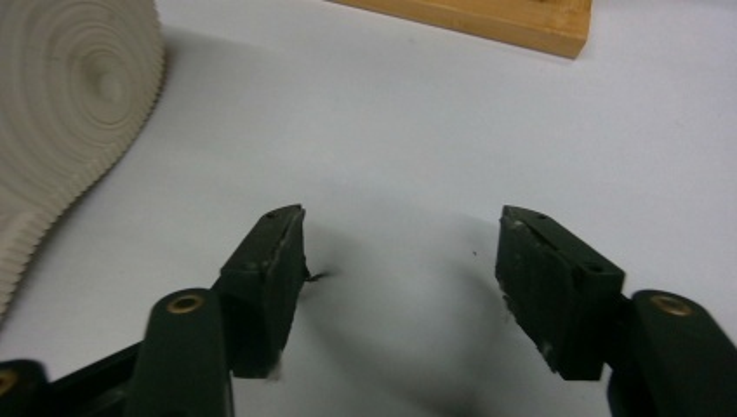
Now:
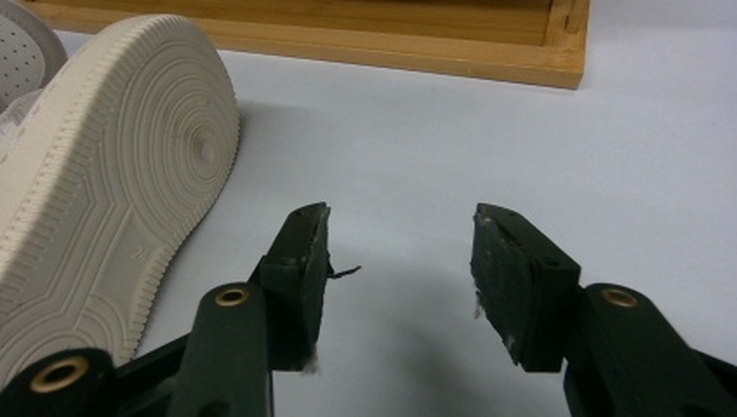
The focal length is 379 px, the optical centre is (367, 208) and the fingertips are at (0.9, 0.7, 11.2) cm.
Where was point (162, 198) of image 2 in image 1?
[33, 145]
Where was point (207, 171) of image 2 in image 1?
[110, 113]
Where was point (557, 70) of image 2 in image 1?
[557, 33]
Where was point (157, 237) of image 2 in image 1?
[24, 198]
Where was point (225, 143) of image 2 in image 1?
[139, 78]
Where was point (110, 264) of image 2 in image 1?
out of view
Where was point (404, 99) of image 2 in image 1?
[376, 49]
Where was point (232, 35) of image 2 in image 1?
out of view
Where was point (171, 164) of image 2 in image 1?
[47, 97]
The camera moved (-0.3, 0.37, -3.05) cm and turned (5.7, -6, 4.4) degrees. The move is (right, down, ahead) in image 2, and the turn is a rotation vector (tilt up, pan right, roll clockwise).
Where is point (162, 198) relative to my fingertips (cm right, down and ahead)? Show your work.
Match in image 1: (33, 145)
Lens distortion: small
Without the rotation = (33, 145) rotated by (-5.7, 6, -4.4) degrees = (98, 209)
Shift in x = 98 - 162 = -64 px
Pixels from centre = 98 - 367 = -269 px
Depth = (focal length × move right - pixels from centre × move ahead) / shift = (379 × (-0.3) - (-269) × (-3.05)) / (-64) = (-113.7 - 820.45) / (-64) = -934.15 / (-64) = 14.6 cm
Right of the camera = (x - centre x) × depth / focal length = (162 - 367) × 14.6 / 379 = -7.9 cm
Down from the camera = (y - centre y) × depth / focal length = (198 - 208) × 14.6 / 379 = -0.4 cm
From the fingertips = (right, down, depth) - fingertips = (-7.9, -0.4, 14.6) - (0.9, 0.7, 11.2) = (-8.8, -1.1, 3.4) cm
Between the fingers? no
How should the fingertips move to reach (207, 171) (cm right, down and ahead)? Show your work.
Match in image 1: (110, 113)
Lens distortion: small
Without the rotation = (110, 113) rotated by (-5.7, 6, -4.4) degrees = (163, 174)
Shift in x = 163 - 207 = -44 px
Pixels from centre = 163 - 367 = -204 px
Depth = (focal length × move right - pixels from centre × move ahead) / shift = (379 × (-0.3) - (-204) × (-3.05)) / (-44) = (-113.7 - 622.2) / (-44) = -735.9 / (-44) = 16.7 cm
Right of the camera = (x - centre x) × depth / focal length = (207 - 367) × 16.7 / 379 = -7.1 cm
Down from the camera = (y - centre y) × depth / focal length = (171 - 208) × 16.7 / 379 = -1.6 cm
From the fingertips = (right, down, depth) - fingertips = (-7.1, -1.6, 16.7) - (0.9, 0.7, 11.2) = (-8.0, -2.3, 5.5) cm
Between the fingers? no
